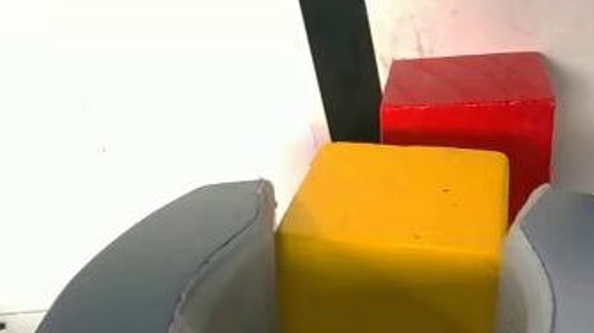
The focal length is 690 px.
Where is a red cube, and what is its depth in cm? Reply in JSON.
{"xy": [490, 101], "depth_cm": 15.9}
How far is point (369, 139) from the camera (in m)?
0.211
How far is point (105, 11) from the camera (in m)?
0.208
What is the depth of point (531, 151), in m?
0.162
